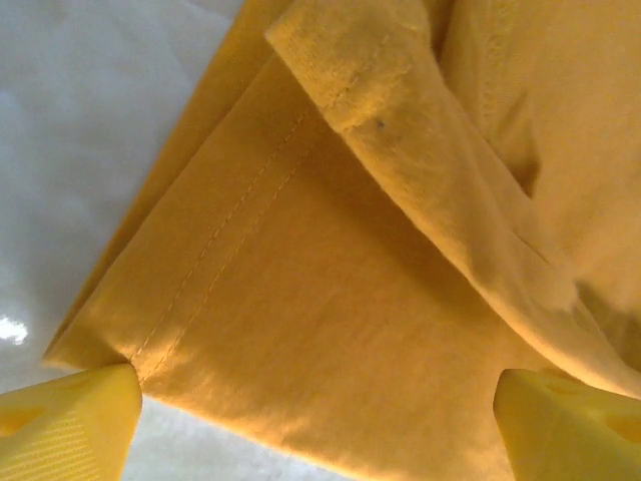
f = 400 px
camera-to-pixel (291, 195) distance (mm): 105
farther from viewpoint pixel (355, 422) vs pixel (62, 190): pixel (355, 422)
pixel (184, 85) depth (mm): 92
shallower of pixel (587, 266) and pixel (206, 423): pixel (206, 423)
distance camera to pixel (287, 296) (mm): 111
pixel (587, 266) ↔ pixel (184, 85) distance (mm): 147
